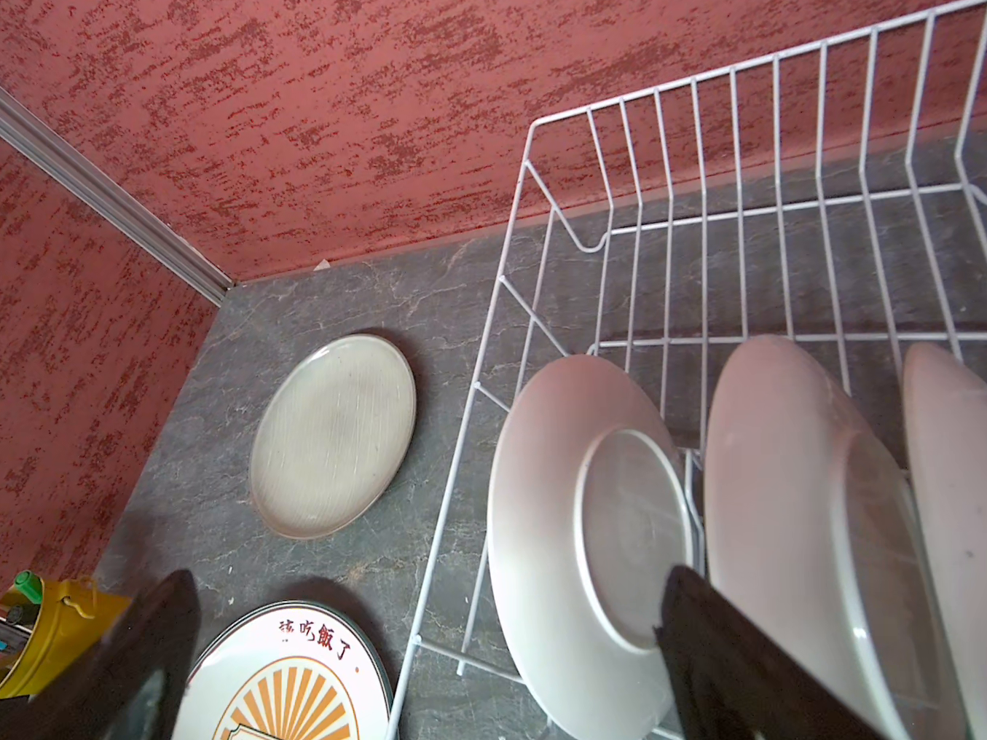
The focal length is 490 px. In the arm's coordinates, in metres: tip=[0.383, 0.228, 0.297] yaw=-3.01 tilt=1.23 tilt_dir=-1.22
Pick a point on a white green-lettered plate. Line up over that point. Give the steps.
White green-lettered plate: pixel (287, 701)
Going straight down, the gripper lands at: (649, 707)
Gap right in the image ≈ -0.282 m
Gap up in the image ≈ 0.014 m
Image right, in the arm's axes = (cos(yaw), sin(yaw)) = (cos(-3.01), sin(-3.01)) = (-0.991, -0.131)
Image up, in the arm's axes = (-sin(yaw), cos(yaw)) = (0.131, -0.991)
Move = gap right × image right + gap up × image up = -0.282 × (-0.991, -0.131) + 0.014 × (0.131, -0.991) = (0.281, 0.023) m
Target = tip + move = (0.383, 0.228) + (0.281, 0.023) = (0.664, 0.251) m
Distance to move = √(0.281² + 0.023²) = 0.282 m
Lined up before moving (within 0.02 m)? 0.282 ≥ 0.02, so no
